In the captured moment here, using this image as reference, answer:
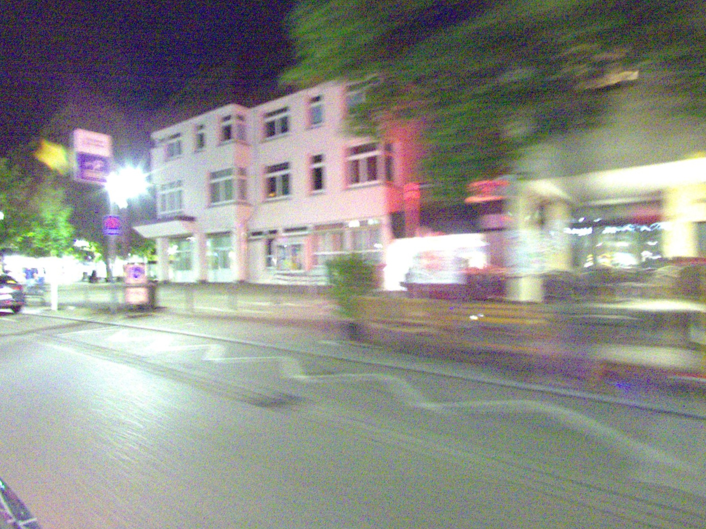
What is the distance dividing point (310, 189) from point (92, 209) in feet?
88.1

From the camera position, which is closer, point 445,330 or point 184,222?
point 445,330

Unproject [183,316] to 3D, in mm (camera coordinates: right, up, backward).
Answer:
(-5414, -1602, -13988)

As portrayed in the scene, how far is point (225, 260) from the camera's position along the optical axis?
31.9 metres

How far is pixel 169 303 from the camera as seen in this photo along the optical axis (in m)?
18.7

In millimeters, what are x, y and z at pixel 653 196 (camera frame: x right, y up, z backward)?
(9217, 2026, -13841)

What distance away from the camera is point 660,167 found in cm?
948

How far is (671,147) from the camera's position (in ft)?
29.0

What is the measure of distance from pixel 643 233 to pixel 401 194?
12031mm

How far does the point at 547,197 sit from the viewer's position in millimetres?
11641

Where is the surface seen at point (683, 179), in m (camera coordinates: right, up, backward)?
(8.10, 2.03, -11.07)

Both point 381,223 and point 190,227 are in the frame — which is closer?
point 381,223

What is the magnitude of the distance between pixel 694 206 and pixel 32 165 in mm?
46576

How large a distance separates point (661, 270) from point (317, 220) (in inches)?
643

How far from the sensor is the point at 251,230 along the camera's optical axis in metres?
28.5

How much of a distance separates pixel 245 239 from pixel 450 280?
19328 millimetres

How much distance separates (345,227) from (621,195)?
13.9 meters

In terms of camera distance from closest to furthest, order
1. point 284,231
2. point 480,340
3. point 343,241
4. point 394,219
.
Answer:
1. point 480,340
2. point 394,219
3. point 343,241
4. point 284,231

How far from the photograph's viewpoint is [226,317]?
13.1 m

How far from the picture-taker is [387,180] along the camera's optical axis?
78.6 ft

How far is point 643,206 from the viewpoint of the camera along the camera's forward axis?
14552 millimetres

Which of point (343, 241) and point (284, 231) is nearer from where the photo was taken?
point (343, 241)

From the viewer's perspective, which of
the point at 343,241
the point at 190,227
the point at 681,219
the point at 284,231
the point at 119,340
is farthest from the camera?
the point at 190,227
